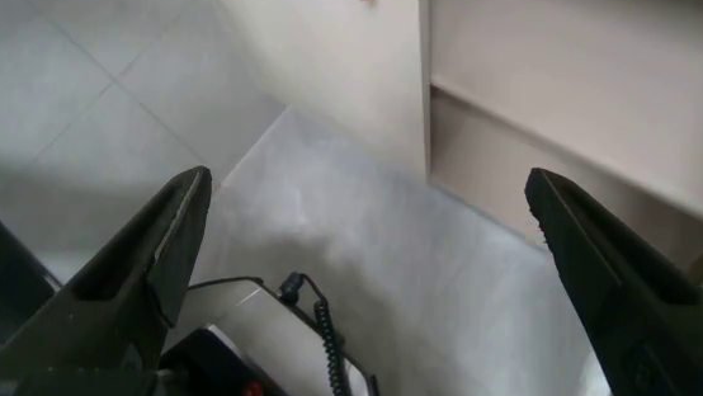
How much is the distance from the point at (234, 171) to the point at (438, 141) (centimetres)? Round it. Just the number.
51

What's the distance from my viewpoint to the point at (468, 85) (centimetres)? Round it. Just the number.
50

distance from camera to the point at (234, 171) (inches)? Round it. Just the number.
40

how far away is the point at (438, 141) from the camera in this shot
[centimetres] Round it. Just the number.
77

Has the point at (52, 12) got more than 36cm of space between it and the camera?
yep

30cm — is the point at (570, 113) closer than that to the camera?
nope

